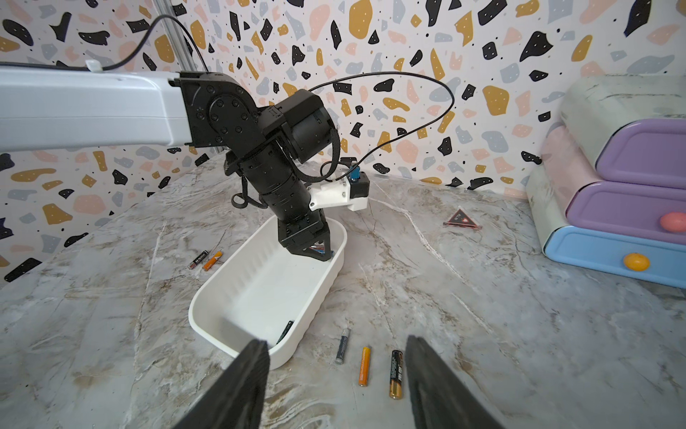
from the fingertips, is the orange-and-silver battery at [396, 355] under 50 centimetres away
Yep
